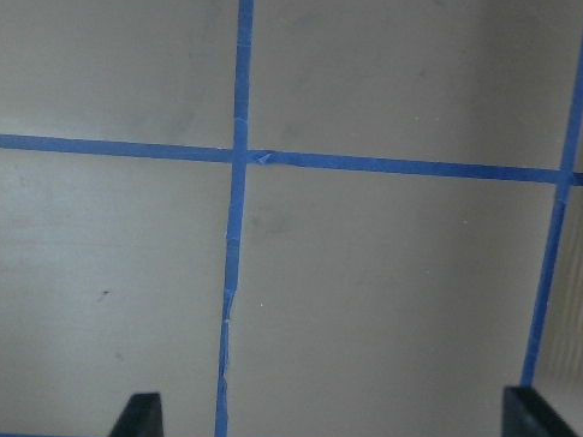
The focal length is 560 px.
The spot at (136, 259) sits 418 mm from the camera.
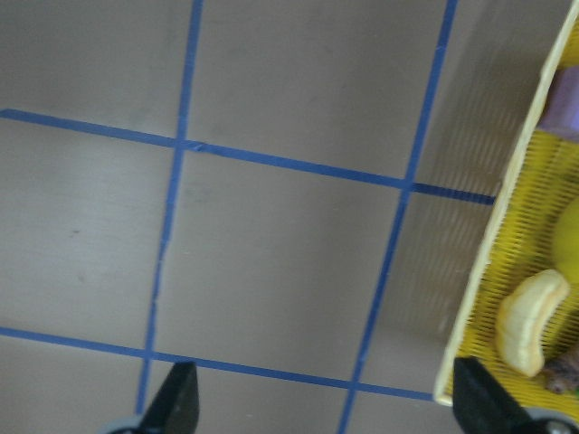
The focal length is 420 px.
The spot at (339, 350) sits 481 mm from the camera.
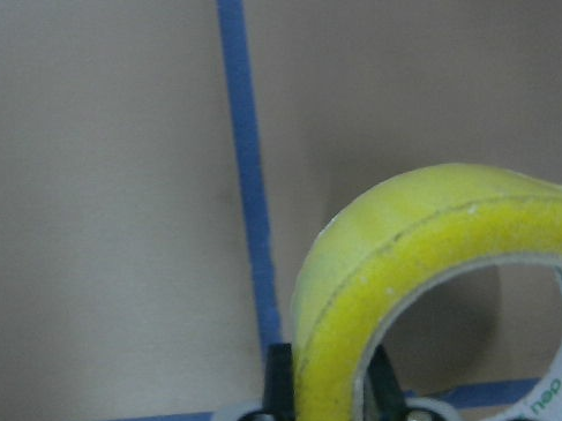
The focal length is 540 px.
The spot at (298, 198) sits 216 mm from the camera.
